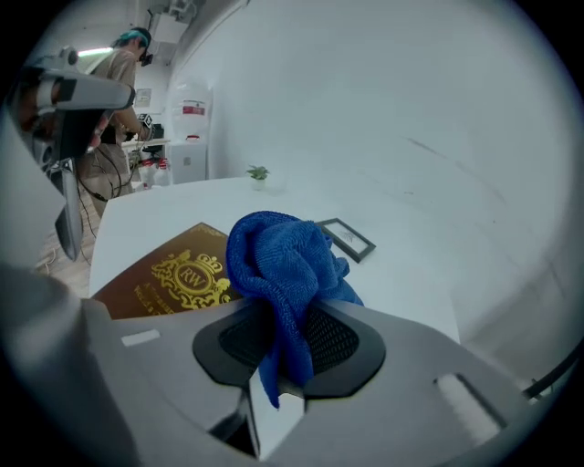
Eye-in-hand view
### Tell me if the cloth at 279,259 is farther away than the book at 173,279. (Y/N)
N

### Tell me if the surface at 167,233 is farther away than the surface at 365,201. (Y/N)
N

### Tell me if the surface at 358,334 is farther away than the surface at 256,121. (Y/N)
N

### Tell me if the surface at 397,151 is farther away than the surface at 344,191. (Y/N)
N

